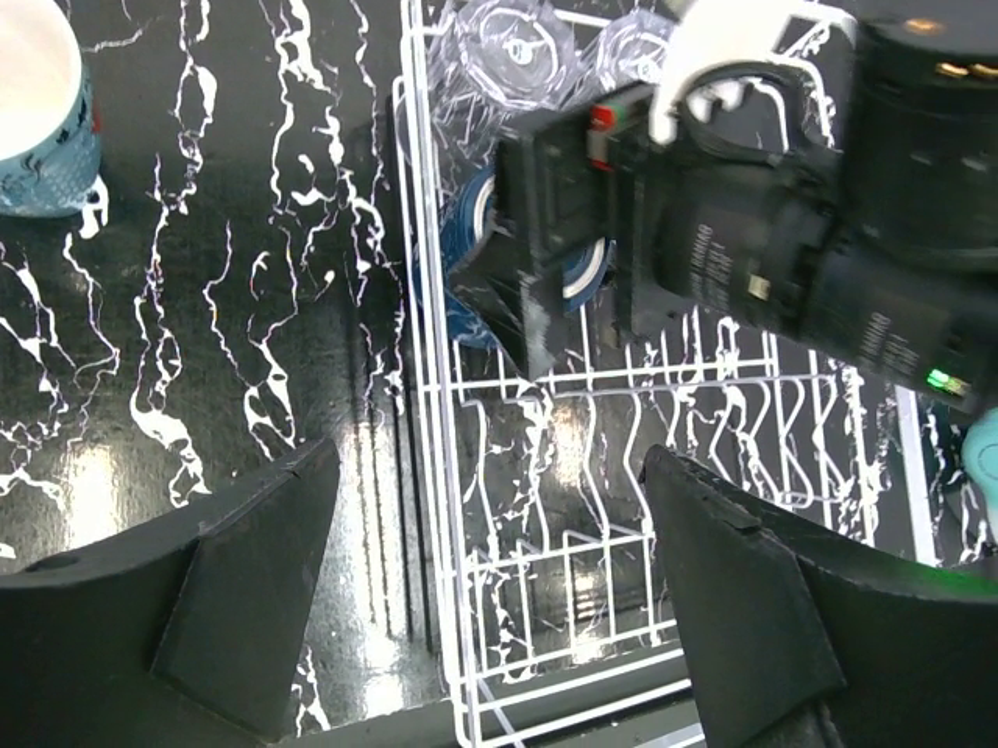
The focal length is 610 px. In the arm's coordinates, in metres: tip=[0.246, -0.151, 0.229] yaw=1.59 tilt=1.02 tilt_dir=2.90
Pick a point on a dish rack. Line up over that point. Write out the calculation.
Dish rack: pixel (541, 538)
Spot straight below the gripper: (346, 447)
Offset right in the image ≈ 0.127 m
Offset up in the image ≈ -0.058 m
Image right, in the arm's axes = (cos(yaw), sin(yaw)) = (cos(1.59), sin(1.59)) = (-0.019, 1.000)
Image up, in the arm's axes = (-sin(yaw), cos(yaw)) = (-1.000, -0.019)
Move = offset right × image right + offset up × image up = 0.127 × (-0.019, 1.000) + (-0.058) × (-1.000, -0.019) = (0.056, 0.128) m
Target = tip + move = (0.246, -0.151) + (0.056, 0.128) = (0.302, -0.023) m
Length of the move = √(0.056² + 0.128²) = 0.140 m
Lined up already (within 0.02 m)? 0.140 ≥ 0.02, so no
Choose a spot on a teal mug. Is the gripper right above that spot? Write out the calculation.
Teal mug: pixel (50, 123)
Spot straight below the gripper: (346, 447)
Offset right in the image ≈ -0.128 m
Offset up in the image ≈ 0.117 m
Image right, in the arm's axes = (cos(yaw), sin(yaw)) = (cos(1.59), sin(1.59)) = (-0.019, 1.000)
Image up, in the arm's axes = (-sin(yaw), cos(yaw)) = (-1.000, -0.019)
Move = offset right × image right + offset up × image up = -0.128 × (-0.019, 1.000) + 0.117 × (-1.000, -0.019) = (-0.115, -0.130) m
Target = tip + move = (0.246, -0.151) + (-0.115, -0.130) = (0.131, -0.281) m
Length of the move = √((-0.115)² + (-0.130)²) = 0.174 m
Lined up (within 0.02 m)? 0.174 ≥ 0.02, so no
